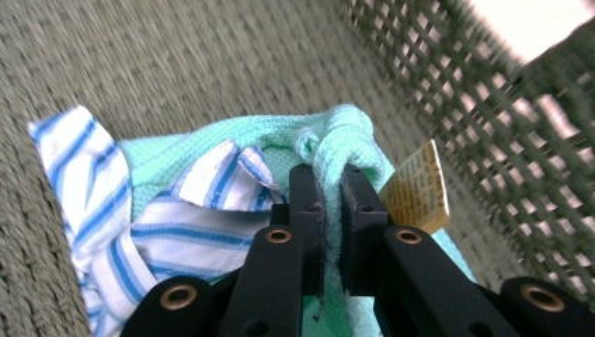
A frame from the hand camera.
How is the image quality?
Slightly soft and grainy
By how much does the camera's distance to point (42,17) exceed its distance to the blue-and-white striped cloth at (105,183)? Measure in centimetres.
roughly 4 cm
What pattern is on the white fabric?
The white fabric has blue stripes.
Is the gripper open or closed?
Nearly closed, pinching green fabric
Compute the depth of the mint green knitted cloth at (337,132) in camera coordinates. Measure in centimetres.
roughly 11 cm
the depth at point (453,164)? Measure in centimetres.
roughly 18 cm
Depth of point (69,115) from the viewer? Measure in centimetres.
roughly 15 cm
